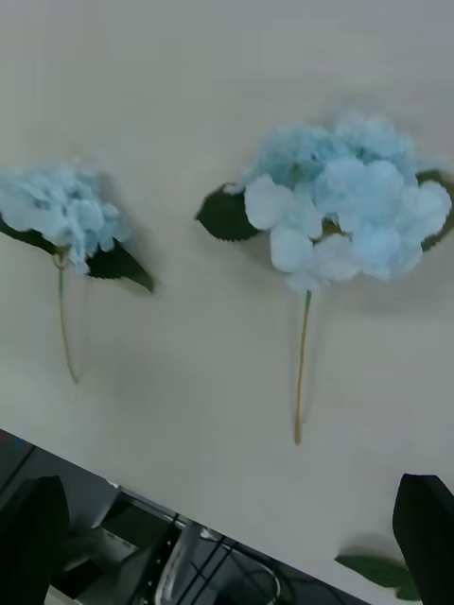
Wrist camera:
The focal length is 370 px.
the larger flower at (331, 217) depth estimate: 235 millimetres.
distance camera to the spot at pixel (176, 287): 415 millimetres.
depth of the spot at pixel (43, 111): 440 millimetres.
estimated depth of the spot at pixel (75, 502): 1881 millimetres.
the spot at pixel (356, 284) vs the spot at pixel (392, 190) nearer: The spot at pixel (392, 190).
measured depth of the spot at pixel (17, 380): 577 millimetres.
